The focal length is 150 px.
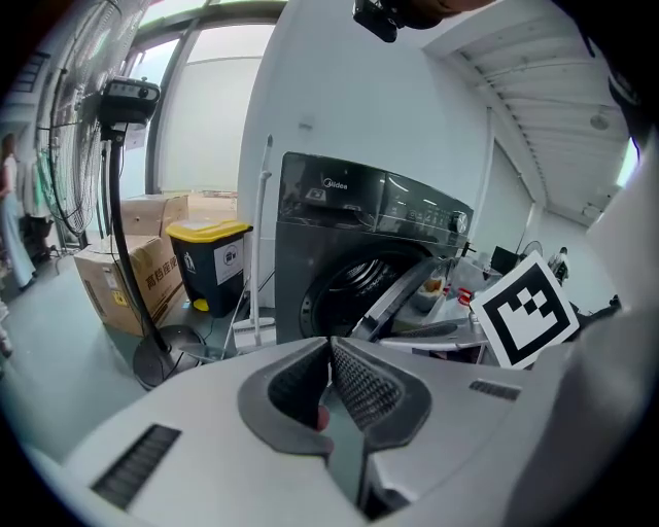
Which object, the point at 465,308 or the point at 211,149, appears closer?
the point at 465,308

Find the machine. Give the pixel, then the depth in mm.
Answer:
[341, 221], 321 mm

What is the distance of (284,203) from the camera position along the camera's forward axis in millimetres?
293

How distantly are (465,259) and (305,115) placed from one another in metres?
1.961

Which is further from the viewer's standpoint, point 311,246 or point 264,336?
point 264,336

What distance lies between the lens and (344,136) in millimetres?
895

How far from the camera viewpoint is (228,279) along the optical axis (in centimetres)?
86.1

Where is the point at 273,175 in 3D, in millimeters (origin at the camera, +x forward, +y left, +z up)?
(913, 350, 535)

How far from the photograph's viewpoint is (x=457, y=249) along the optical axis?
439mm

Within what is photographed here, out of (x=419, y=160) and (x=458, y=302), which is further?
(x=419, y=160)

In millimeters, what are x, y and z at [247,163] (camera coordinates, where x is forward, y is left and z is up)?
(818, 495, 588)

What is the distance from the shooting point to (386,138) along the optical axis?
94.6 cm

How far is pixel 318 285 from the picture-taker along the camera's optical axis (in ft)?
1.273

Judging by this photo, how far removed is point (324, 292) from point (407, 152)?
1277mm

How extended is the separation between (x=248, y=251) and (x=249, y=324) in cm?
47.4

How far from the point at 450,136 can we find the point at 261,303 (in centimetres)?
220.3

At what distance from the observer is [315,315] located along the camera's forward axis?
1.461ft

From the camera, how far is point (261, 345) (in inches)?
28.61
